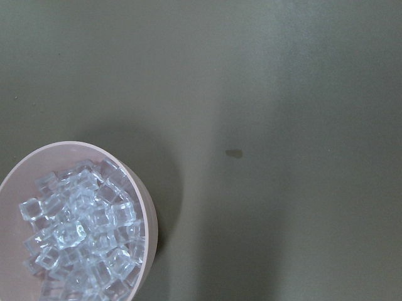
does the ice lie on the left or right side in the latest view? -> Left
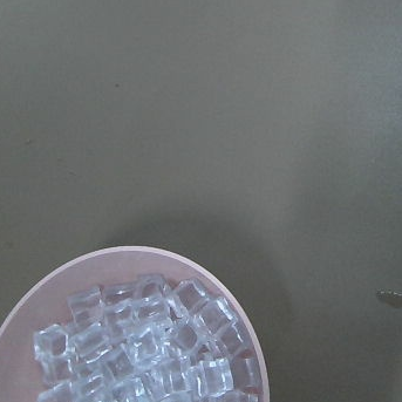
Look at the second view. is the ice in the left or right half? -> Left
